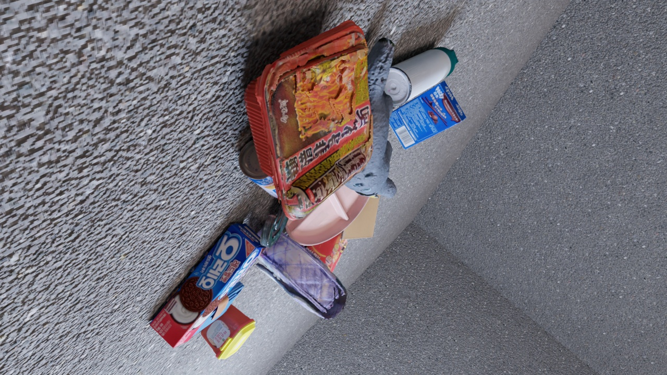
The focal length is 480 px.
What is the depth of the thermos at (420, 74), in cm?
88.1
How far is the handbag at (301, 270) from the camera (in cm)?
80.7
